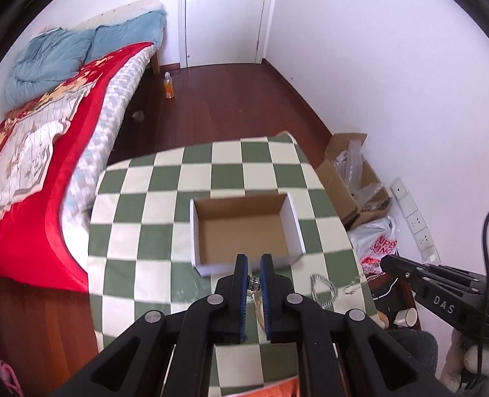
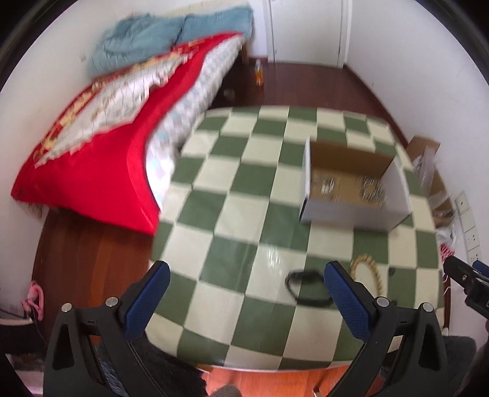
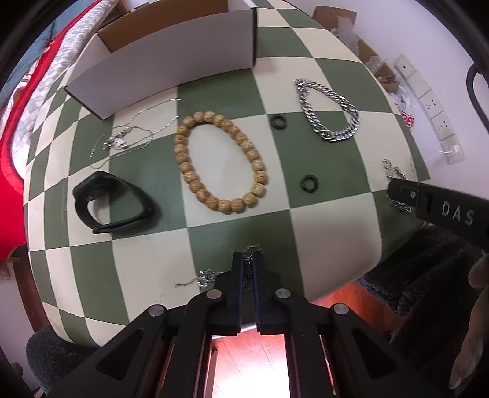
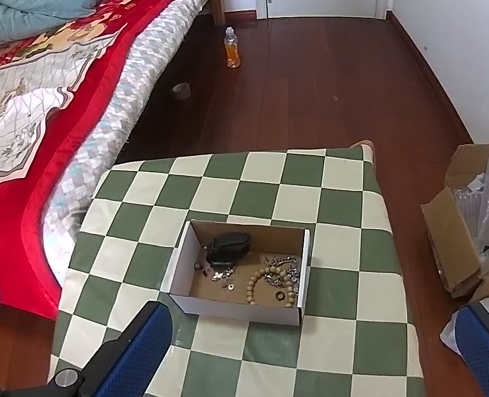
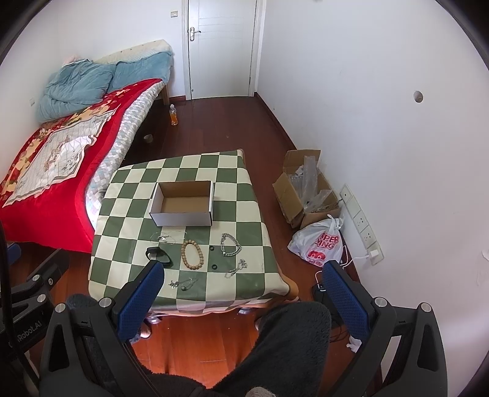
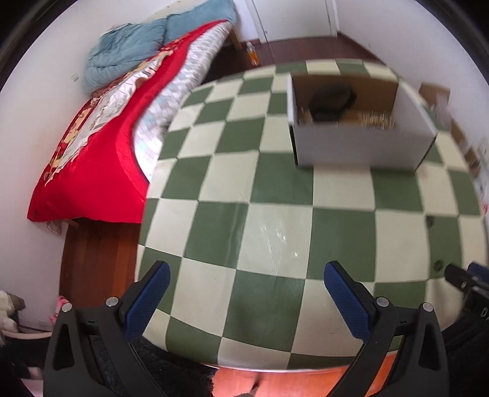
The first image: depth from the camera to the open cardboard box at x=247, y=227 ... 39 centimetres
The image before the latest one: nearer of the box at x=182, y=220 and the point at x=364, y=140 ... The box at x=182, y=220
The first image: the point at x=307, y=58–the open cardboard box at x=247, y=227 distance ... 142 centimetres
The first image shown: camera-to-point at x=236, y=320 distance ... 7 centimetres
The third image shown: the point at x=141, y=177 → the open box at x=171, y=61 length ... 10 centimetres
